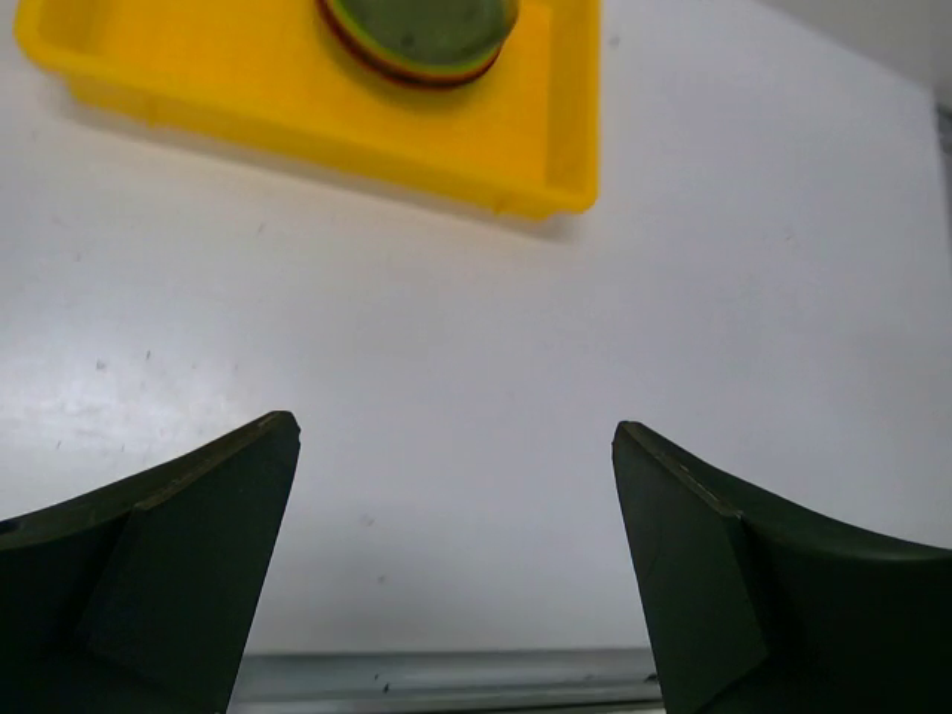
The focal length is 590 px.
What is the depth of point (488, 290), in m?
0.466
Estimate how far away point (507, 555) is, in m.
0.431
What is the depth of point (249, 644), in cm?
35.3
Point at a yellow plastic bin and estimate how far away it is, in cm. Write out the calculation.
Location: (253, 73)
Endpoints: (112, 109), (597, 109)
Span in the image = 597 - 112 = 485 px
True span ~ 34.6 cm
Depth = focal length * true span / span in the image = 590 * 34.6 / 485 = 42.1 cm
